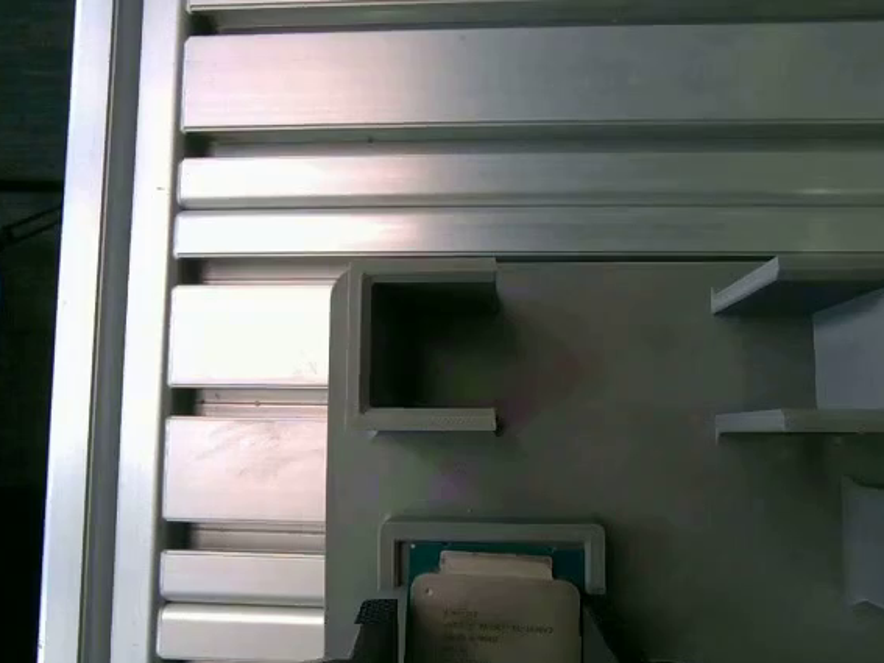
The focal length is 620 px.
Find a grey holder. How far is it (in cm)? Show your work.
Pixel: (870, 311)
Edge pixels: (825, 258), (828, 432)
Span in the image = sqrt((828 - 825)^2 + (432 - 258)^2) = 174 px
Actual span ≈ 3.8 cm
Depth = focal length * actual span / span in the image = 620 * 3.8 / 174 = 13.5 cm
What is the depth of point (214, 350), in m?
0.186
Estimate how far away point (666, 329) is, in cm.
17.2
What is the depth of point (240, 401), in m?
0.188
